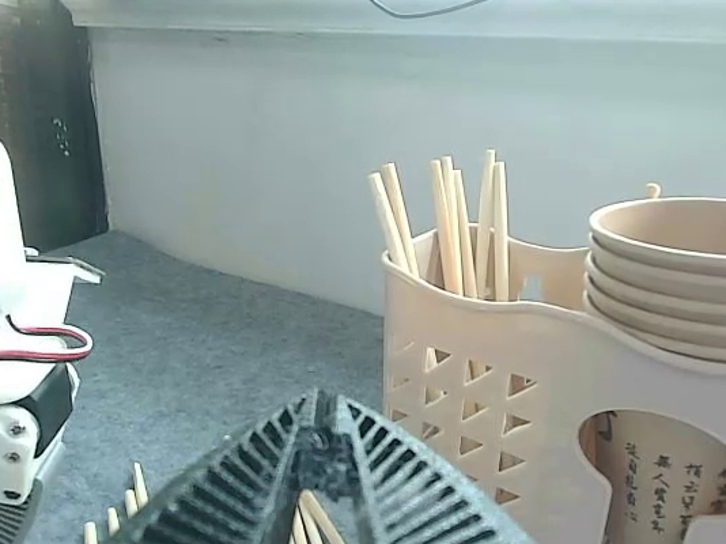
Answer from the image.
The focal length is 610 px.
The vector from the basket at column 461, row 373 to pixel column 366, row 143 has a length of 36.0cm.
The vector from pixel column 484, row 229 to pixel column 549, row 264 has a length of 3.1cm.
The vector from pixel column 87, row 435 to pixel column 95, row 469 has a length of 3.8cm.
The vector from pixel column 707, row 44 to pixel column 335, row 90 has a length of 28.8cm.
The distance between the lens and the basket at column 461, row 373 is 21.5cm.
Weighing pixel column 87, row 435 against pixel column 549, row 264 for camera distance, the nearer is pixel column 549, row 264.
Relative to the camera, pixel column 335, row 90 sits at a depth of 54.5cm.
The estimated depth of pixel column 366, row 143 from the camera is 54.1cm.
